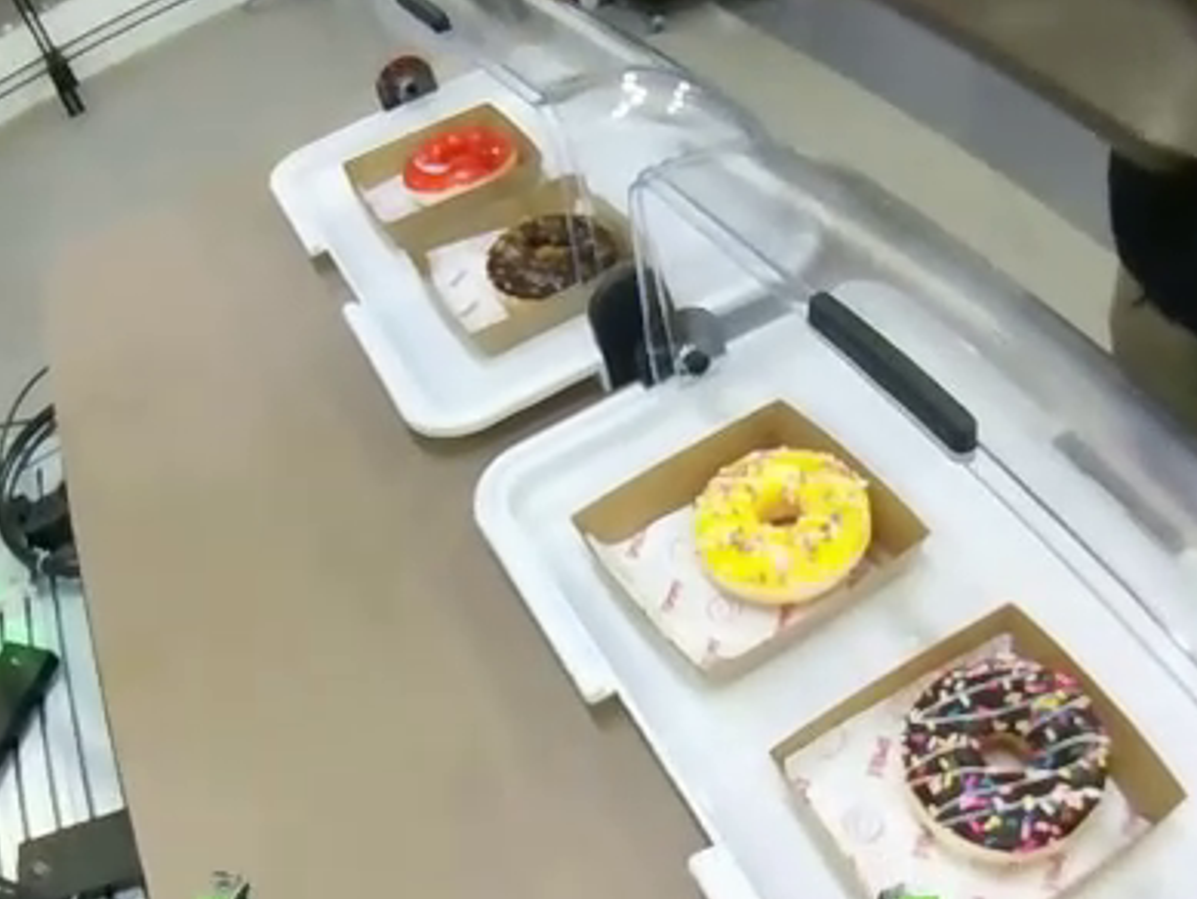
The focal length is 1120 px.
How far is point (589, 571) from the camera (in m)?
0.606
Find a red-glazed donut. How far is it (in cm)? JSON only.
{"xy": [460, 158], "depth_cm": 85.4}
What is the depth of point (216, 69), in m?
3.530
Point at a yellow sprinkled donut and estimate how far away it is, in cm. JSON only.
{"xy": [783, 521], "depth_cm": 57.9}
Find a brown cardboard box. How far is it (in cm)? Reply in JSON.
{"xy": [727, 635], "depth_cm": 55.9}
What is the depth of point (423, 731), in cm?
58.1
